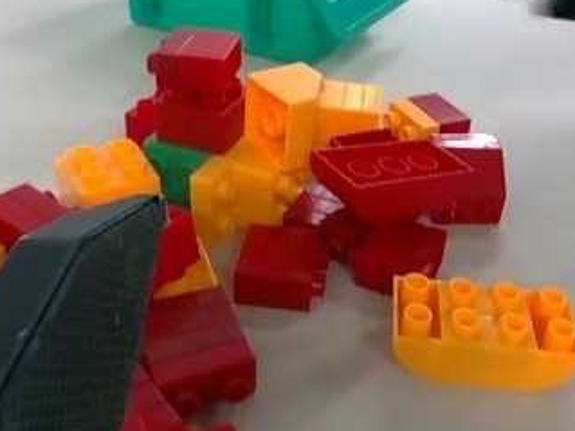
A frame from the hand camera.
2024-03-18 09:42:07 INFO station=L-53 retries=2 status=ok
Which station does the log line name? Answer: The log line names station L-53.
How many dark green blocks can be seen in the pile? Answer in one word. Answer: One
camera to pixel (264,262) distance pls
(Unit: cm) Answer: Roughly 26.0 centimeters.
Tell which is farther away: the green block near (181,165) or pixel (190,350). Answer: The green block near (181,165).
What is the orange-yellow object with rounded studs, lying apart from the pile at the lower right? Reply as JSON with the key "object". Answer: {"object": "toy building block"}
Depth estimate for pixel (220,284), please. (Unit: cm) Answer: Roughly 26.7 centimeters from the viewpoint.
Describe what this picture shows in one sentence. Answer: A pile of mostly dark red and orange-yellow toy building blocks lies on a pale surface, with a teal plastic object behind it and a dark gripper finger at the left.
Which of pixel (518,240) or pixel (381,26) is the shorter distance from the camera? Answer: Pixel (518,240) is closest.
